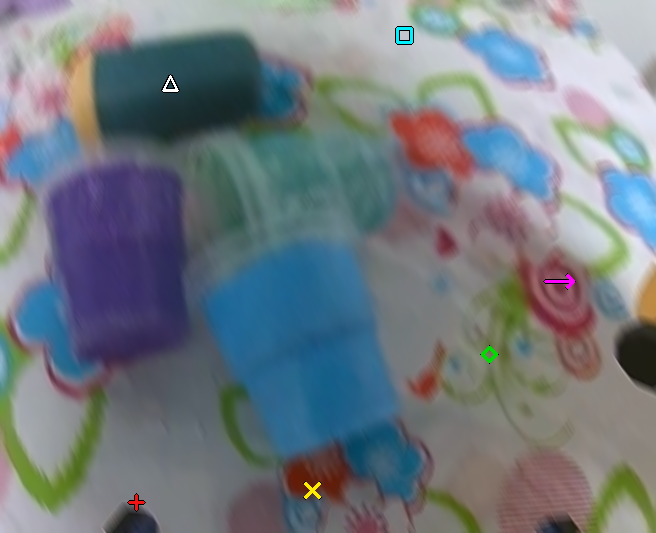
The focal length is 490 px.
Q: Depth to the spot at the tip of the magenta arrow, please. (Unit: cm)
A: 26.9
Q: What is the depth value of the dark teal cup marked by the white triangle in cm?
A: 25.3
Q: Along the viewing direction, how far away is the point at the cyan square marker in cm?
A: 37.4
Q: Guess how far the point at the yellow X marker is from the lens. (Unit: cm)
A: 19.7
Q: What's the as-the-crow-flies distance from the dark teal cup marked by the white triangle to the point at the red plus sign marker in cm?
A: 21.6
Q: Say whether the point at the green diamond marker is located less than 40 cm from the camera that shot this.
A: yes
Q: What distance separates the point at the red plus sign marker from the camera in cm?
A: 18.5
